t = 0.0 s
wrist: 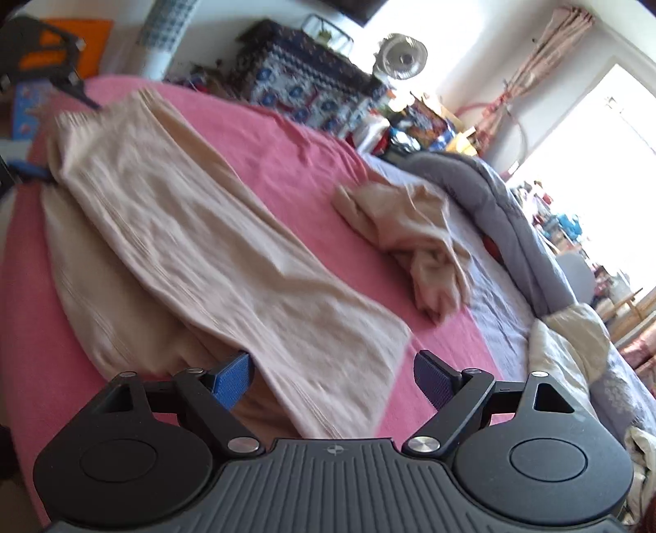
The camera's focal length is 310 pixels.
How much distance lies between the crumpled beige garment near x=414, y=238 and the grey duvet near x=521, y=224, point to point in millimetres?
Just about 748 mm.
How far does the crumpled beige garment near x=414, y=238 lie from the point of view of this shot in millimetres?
The crumpled beige garment near x=414, y=238 sits about 365 mm away.
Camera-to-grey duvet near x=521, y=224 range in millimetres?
About 877 mm.
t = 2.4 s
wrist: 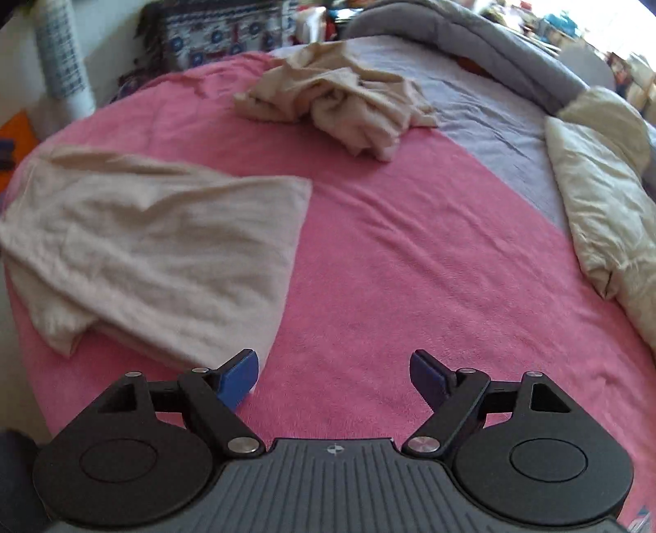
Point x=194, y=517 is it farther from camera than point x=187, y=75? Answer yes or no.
No.
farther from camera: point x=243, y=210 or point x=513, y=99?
Point x=513, y=99 is further.
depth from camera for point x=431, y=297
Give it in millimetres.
Maybe 252 mm.
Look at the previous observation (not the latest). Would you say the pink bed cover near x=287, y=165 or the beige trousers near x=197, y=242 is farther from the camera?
The pink bed cover is more distant.
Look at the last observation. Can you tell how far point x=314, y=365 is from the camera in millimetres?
It's 209 mm away.
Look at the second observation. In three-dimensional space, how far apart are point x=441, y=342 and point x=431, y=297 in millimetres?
About 41 mm apart.
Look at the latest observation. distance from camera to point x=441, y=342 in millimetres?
231 mm from the camera.
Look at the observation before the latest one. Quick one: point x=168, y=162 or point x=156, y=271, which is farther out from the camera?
Farther: point x=168, y=162
